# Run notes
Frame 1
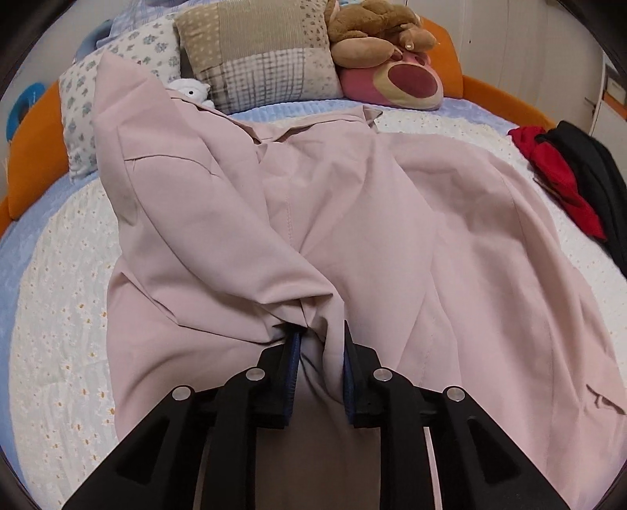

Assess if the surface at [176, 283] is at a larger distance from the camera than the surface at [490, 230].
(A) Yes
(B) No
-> B
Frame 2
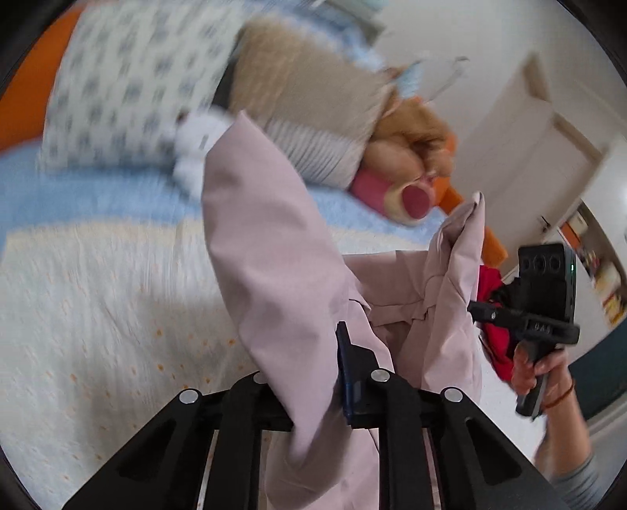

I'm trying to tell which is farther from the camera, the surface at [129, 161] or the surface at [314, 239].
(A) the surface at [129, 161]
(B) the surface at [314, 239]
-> A
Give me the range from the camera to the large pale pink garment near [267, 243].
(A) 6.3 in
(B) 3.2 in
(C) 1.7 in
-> B
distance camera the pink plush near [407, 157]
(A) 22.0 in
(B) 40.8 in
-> A
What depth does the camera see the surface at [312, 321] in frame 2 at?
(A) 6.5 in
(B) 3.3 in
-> B
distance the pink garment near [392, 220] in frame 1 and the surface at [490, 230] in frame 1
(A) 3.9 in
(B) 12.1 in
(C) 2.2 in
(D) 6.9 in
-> A
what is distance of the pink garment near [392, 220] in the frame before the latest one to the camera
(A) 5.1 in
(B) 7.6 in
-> A
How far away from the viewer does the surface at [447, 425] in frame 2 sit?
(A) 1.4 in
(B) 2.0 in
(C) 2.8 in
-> B
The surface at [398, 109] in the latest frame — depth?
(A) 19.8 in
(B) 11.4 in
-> A
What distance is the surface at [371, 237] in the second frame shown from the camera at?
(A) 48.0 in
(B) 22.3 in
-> B
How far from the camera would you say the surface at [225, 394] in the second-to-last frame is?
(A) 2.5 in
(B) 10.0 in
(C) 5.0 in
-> A
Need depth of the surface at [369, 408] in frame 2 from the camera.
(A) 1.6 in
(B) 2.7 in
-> B
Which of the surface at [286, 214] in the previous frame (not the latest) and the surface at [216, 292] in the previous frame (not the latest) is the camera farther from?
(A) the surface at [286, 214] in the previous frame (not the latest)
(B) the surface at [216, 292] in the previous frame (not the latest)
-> A
